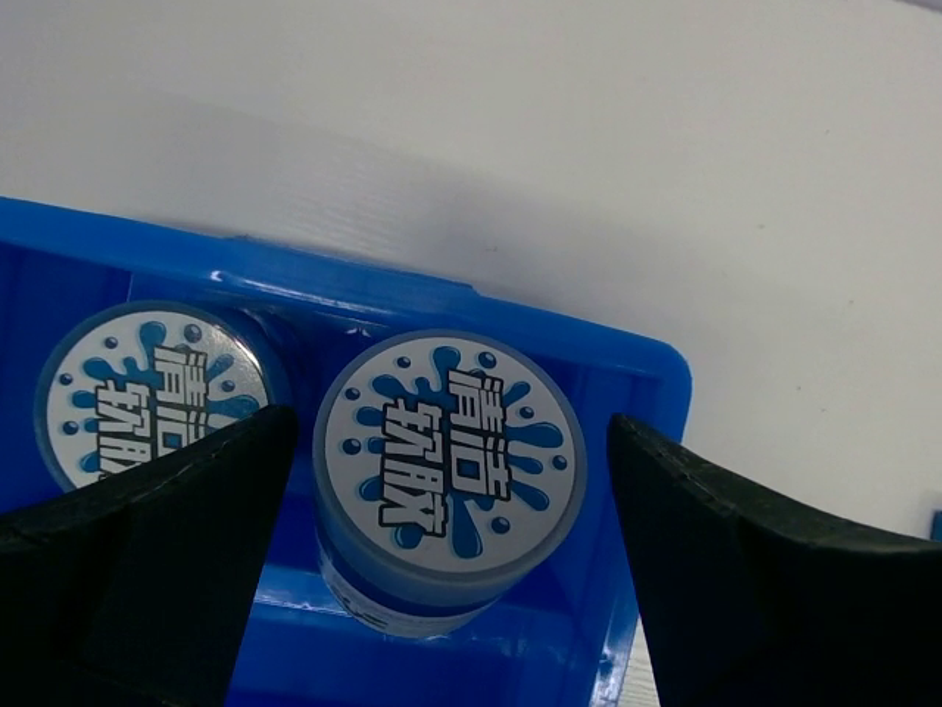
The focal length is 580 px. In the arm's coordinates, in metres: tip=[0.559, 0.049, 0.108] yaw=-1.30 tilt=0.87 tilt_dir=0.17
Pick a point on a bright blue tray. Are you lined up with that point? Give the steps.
Bright blue tray: at (551, 647)
Going straight down, the gripper lands at: (447, 423)
Gap right in the picture ≈ 0.039 m
Gap up in the picture ≈ -0.084 m
Picture right, in the arm's axes = (cos(yaw), sin(yaw)) = (cos(-1.30), sin(-1.30)) = (0.267, -0.964)
Picture up, in the arm's axes = (-sin(yaw), cos(yaw)) = (0.964, 0.267)
Move = gap right × picture right + gap up × picture up = 0.039 × (0.267, -0.964) + (-0.084) × (0.964, 0.267) = (-0.071, -0.060) m
Target = tip + move = (0.559, 0.049) + (-0.071, -0.060) = (0.488, -0.011) m
Length of the move = √((-0.071)² + (-0.060)²) = 0.093 m
Lined up (within 0.02 m)? 0.093 ≥ 0.02, so no
